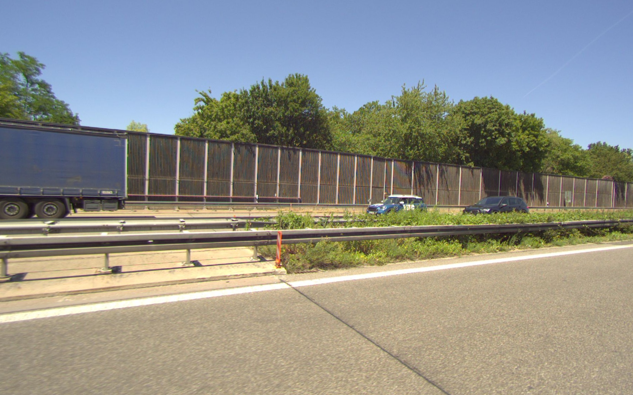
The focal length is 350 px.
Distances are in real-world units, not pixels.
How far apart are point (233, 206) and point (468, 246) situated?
20.7 meters

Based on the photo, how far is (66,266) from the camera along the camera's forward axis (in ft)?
20.0

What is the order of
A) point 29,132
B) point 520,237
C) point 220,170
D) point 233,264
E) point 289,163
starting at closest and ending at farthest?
point 233,264, point 520,237, point 29,132, point 220,170, point 289,163

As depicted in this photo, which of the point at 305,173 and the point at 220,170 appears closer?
the point at 220,170

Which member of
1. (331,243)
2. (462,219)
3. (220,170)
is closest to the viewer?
(331,243)

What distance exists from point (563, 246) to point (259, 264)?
994cm

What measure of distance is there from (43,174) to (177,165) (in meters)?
10.4

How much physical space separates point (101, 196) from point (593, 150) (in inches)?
3376

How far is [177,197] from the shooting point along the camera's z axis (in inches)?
1001

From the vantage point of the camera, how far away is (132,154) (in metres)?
16.9

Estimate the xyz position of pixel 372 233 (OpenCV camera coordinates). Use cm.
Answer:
(136, 85, 844)

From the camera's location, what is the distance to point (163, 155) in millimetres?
17643

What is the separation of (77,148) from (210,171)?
11.1 metres

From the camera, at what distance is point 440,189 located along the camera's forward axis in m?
41.1

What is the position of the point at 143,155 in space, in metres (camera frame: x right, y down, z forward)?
(-8.55, -2.01, 17.21)

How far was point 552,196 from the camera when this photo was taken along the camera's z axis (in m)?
53.8

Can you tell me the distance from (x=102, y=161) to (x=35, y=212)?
337cm

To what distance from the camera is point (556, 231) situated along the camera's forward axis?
13.8 metres

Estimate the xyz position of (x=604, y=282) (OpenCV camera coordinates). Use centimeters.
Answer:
(524, 148, 630)

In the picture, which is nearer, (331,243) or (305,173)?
(331,243)

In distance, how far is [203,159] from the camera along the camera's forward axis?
26262mm

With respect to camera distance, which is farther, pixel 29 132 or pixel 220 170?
pixel 220 170

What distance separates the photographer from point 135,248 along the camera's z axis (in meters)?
5.78
